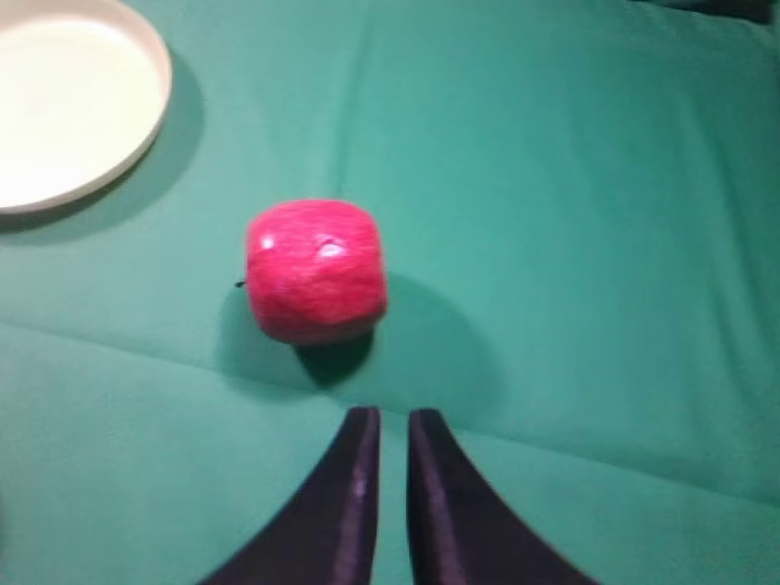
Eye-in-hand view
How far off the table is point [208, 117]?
It's 0.0cm up.
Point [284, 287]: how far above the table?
It's 7.2cm up.
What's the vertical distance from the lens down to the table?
It's 32.2cm up.
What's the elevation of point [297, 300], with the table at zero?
It's 6.9cm up.
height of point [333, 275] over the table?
Its height is 7.3cm.
